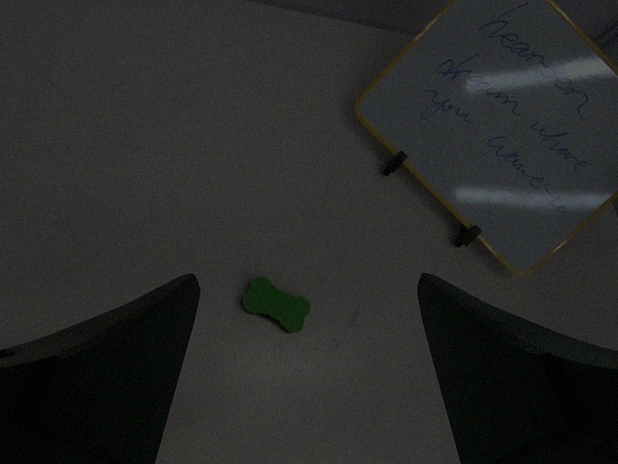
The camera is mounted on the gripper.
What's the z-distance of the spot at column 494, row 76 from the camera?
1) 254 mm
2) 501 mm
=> 2)
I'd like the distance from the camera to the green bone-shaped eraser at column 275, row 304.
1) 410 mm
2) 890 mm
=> 1)
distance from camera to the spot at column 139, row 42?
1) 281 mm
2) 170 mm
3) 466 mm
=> 3)
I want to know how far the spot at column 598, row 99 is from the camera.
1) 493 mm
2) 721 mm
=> 1)
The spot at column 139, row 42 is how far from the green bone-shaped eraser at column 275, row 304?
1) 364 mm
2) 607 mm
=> 1)
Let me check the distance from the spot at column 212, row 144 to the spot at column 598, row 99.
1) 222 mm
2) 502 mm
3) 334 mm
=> 2)
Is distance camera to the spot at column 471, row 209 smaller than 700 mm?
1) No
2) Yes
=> 2)
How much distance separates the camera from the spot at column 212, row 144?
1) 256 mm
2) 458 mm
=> 2)
